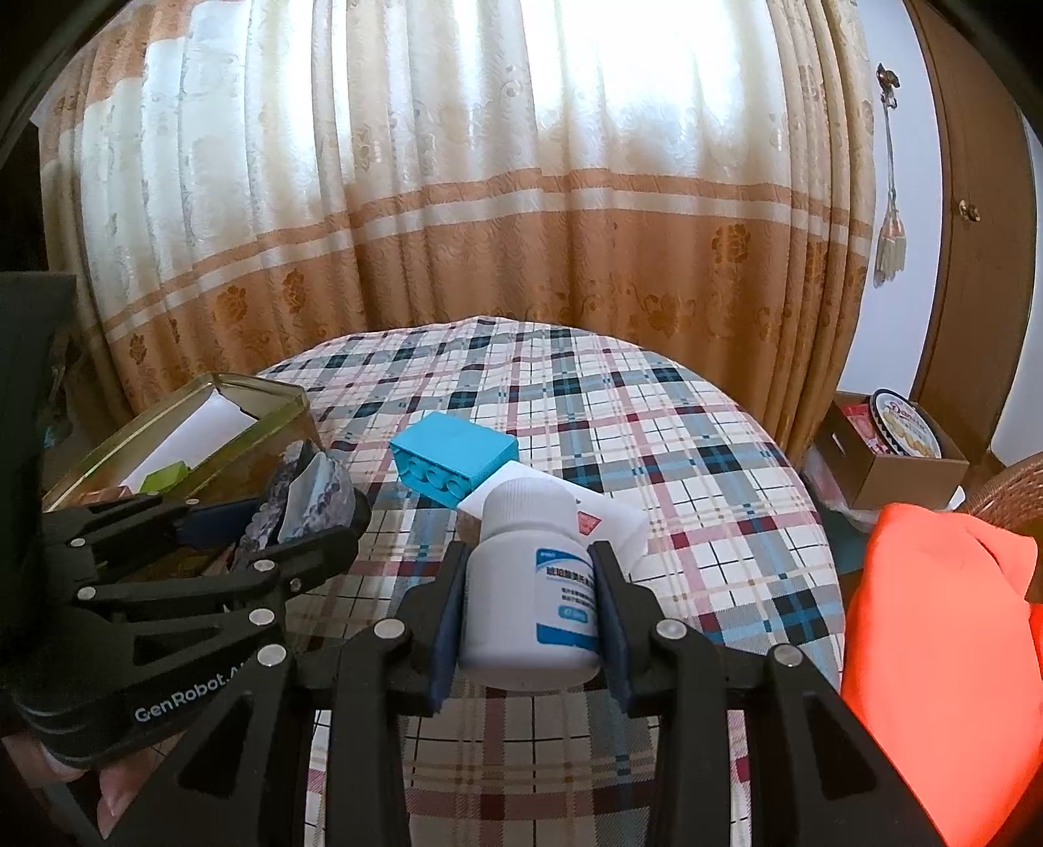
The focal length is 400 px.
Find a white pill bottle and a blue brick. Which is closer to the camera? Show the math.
White pill bottle: pixel (530, 607), depth ≈ 8.5 cm
Blue brick: pixel (443, 457), depth ≈ 20.0 cm
Comparison: 8.5 < 20.0
Closer: white pill bottle
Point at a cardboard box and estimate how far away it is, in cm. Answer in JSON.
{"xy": [841, 448], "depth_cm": 66.5}
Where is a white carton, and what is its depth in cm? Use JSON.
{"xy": [610, 522], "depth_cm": 15.6}
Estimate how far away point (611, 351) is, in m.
0.344
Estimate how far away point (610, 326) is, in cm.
62.7
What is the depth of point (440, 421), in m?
0.226
